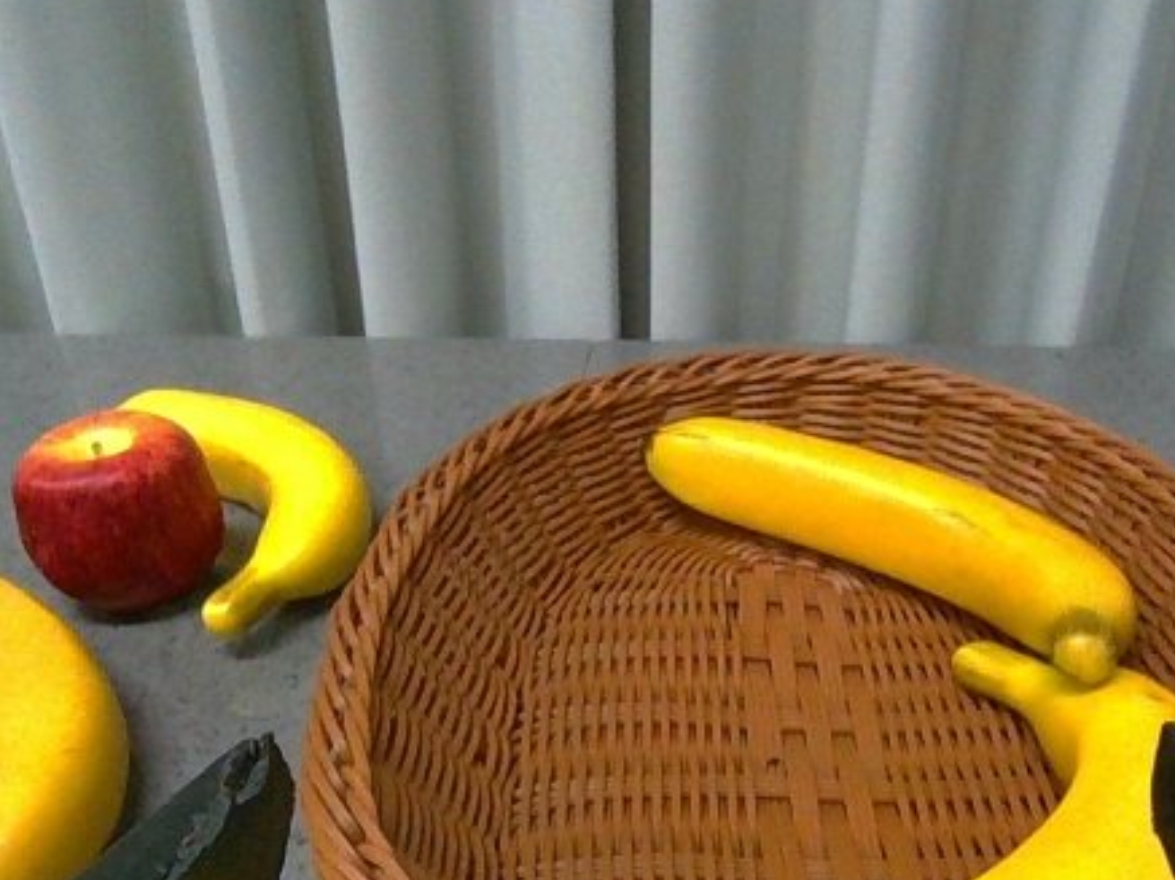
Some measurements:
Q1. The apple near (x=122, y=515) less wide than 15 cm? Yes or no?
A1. yes

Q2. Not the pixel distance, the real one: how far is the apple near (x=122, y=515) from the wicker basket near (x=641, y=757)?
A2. 196 mm

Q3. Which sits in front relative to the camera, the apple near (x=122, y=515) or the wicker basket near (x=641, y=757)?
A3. the wicker basket

